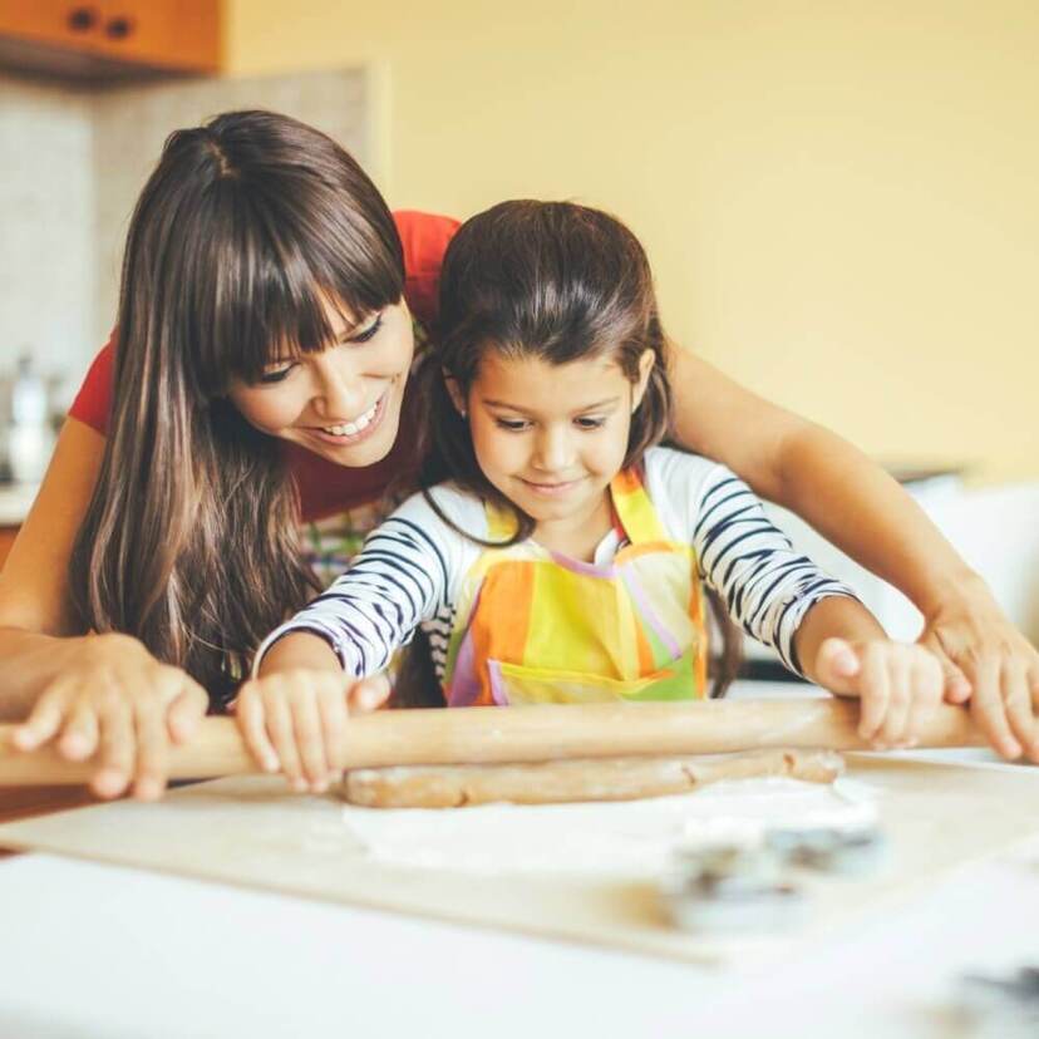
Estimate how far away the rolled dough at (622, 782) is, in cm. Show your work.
Edges: (337, 792), (843, 770)
True size across the line of sight ≈ 31.1 cm
Size in the image = sqrt((843 - 337)^2 + (792 - 770)^2) = 506 px
Focal length ≈ 1500 px
Depth = focal length * true size / size in the image = 1500 * 31.1 / 506 = 92.2 cm
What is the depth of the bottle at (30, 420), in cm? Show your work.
Edges: (29, 354), (22, 486)
True size across the line of sight ≈ 25.7 cm
Size in the image = sqrt((29 - 22)^2 + (486 - 354)^2) = 132 px
Depth = focal length * true size / size in the image = 1500 * 25.7 / 132 = 292.0 cm
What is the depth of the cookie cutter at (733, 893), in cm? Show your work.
Edges: (666, 895), (801, 895)
True size across the line of sight ≈ 6.0 cm
Size in the image = 801 - 666 = 135 px
Depth = focal length * true size / size in the image = 1500 * 6.0 / 135 = 66.7 cm
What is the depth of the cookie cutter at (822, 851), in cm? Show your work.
Edges: (766, 848), (880, 848)
True size across the line of sight ≈ 5.8 cm
Size in the image = 880 - 766 = 114 px
Depth = focal length * true size / size in the image = 1500 * 5.8 / 114 = 76.3 cm
